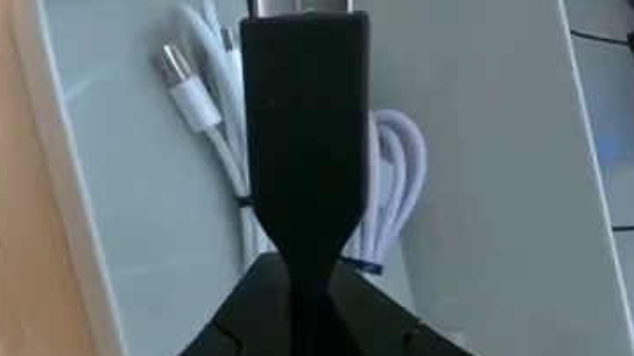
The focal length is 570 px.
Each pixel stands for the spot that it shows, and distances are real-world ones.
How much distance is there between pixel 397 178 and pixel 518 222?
4.0cm

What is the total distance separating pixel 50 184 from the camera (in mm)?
159

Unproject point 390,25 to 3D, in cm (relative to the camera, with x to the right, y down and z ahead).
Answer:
(2.5, -5.5, 21.0)

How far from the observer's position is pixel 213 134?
0.175 metres

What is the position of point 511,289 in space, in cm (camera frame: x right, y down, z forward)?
(6.2, 3.6, 19.5)

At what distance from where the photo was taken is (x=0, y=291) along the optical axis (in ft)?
0.488

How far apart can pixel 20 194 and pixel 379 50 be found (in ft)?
0.441

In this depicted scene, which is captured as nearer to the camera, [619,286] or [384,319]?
[384,319]

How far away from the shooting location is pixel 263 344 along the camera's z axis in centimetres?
6.8

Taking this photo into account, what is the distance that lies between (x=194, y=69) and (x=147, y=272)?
64 millimetres

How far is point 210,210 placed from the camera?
18.0 centimetres

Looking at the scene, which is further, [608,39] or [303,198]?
[608,39]

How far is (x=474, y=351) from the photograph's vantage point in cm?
21.1

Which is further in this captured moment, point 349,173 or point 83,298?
point 83,298

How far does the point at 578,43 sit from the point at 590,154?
187.2cm

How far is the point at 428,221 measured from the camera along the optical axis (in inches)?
8.40

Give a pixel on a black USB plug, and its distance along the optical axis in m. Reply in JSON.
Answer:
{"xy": [305, 103], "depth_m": 0.076}

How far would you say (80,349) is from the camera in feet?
0.526
